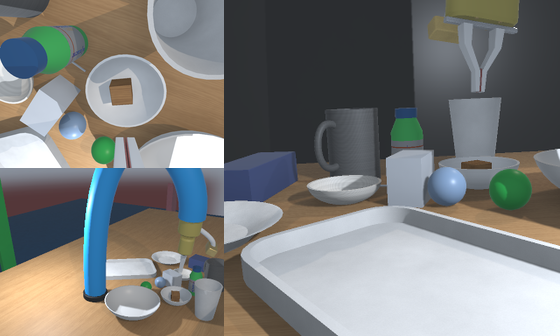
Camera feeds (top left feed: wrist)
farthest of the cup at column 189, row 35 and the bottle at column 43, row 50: cup
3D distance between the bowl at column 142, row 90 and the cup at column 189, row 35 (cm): 9.2
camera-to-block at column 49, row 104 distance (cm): 18.2
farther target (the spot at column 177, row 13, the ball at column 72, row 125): ball at column 72, row 125
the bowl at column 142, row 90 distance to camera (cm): 21.3
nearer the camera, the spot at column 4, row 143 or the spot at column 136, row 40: spot at column 136, row 40
